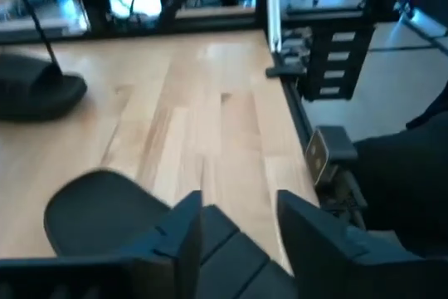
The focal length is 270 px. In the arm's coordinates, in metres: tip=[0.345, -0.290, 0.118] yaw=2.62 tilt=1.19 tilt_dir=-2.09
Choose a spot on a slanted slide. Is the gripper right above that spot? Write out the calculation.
Slanted slide: at (101, 211)
Spot straight below the gripper: (234, 263)
Offset right in the picture ≈ -0.107 m
Offset up in the picture ≈ 0.065 m
Picture right, in the arm's axes = (cos(yaw), sin(yaw)) = (cos(2.62), sin(2.62)) = (-0.867, 0.498)
Picture up, in the arm's axes = (-sin(yaw), cos(yaw)) = (-0.498, -0.867)
Move = offset right × picture right + offset up × picture up = -0.107 × (-0.867, 0.498) + 0.065 × (-0.498, -0.867) = (0.060, -0.110) m
Goal = tip + move = (0.345, -0.290) + (0.060, -0.110) = (0.405, -0.400) m
Distance to move = √(0.060² + (-0.110)²) = 0.125 m
Lined up (within 0.02 m)? 0.125 ≥ 0.02, so no
